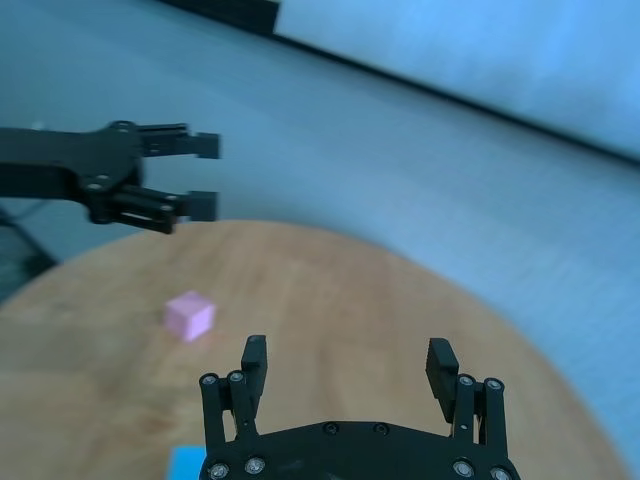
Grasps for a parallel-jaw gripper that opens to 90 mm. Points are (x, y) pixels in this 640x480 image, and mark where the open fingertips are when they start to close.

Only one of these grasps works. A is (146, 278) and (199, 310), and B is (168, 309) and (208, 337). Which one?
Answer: B

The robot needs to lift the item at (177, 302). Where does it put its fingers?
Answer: [[157, 314], [206, 341]]

